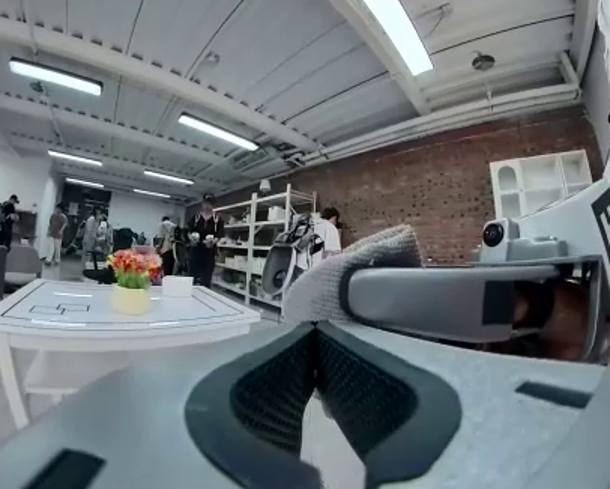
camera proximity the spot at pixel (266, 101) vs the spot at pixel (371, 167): the spot at pixel (266, 101)
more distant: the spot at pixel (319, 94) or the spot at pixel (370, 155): the spot at pixel (370, 155)
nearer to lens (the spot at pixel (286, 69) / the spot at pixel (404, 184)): the spot at pixel (286, 69)
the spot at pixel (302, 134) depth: 363 centimeters
